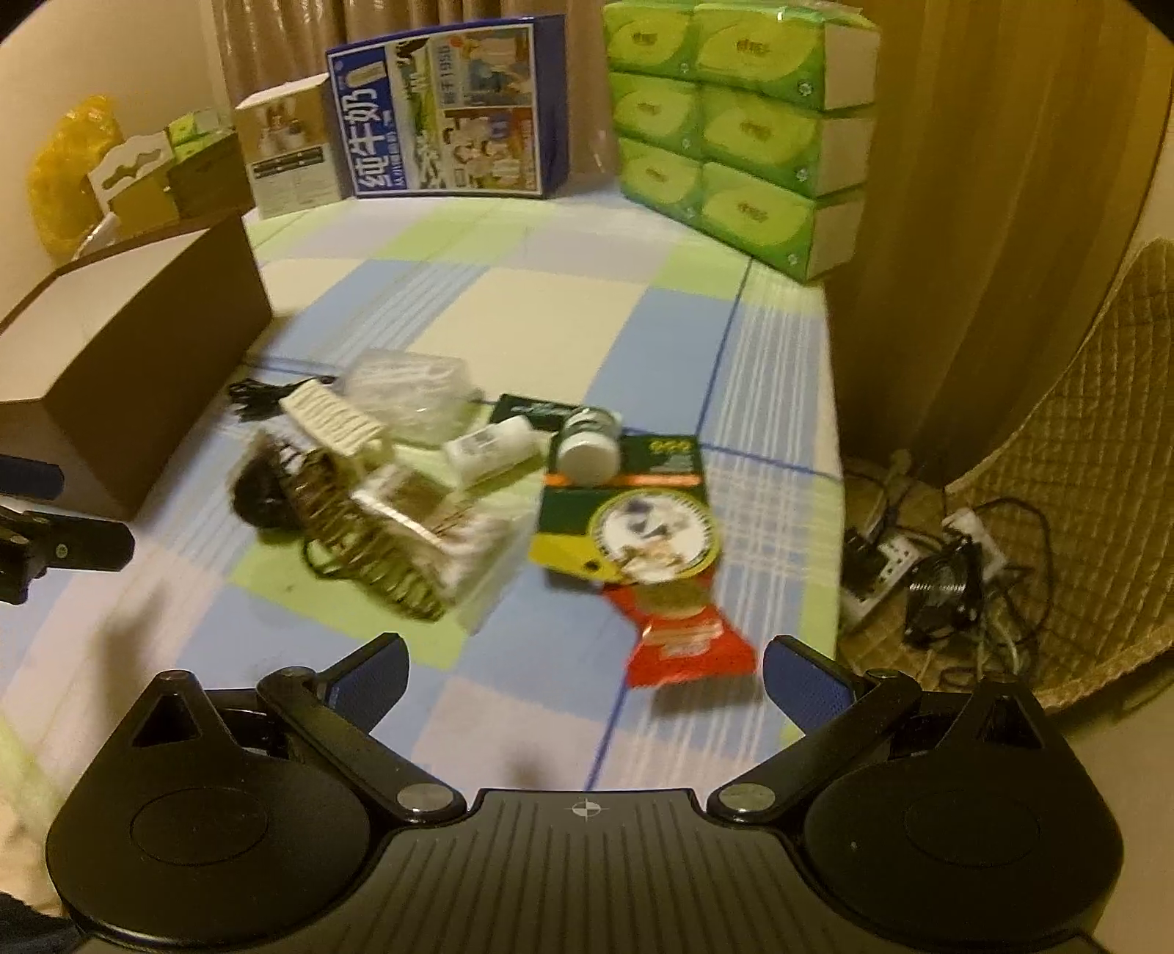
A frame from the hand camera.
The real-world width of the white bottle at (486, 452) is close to 26 mm.
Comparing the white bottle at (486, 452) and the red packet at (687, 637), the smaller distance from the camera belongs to the red packet.
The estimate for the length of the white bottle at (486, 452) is 50 mm.
